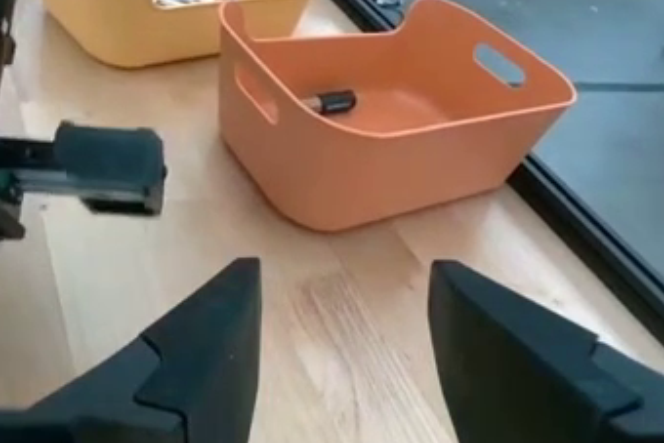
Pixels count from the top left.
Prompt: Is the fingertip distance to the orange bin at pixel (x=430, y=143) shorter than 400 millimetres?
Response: yes

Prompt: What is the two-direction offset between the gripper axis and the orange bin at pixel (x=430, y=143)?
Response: right 61 millimetres, down 45 millimetres

